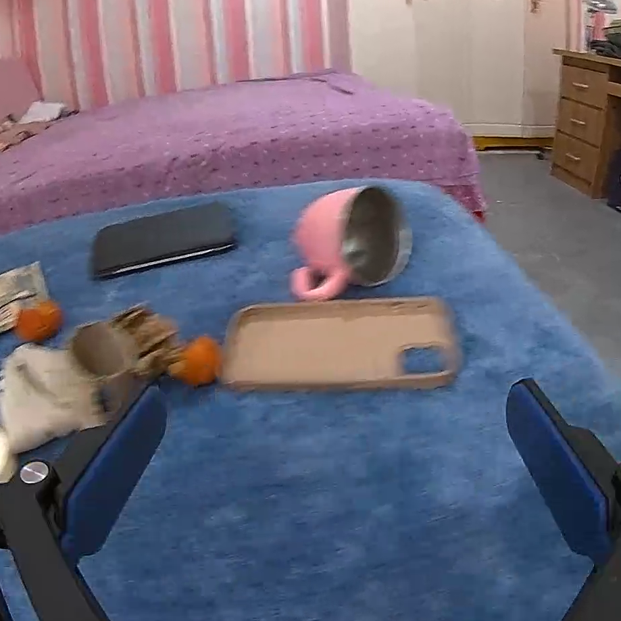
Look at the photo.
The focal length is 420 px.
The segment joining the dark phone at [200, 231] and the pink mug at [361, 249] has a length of 16 centimeters.
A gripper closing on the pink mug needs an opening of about 9 centimeters.
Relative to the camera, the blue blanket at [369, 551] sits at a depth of 15 centimeters.
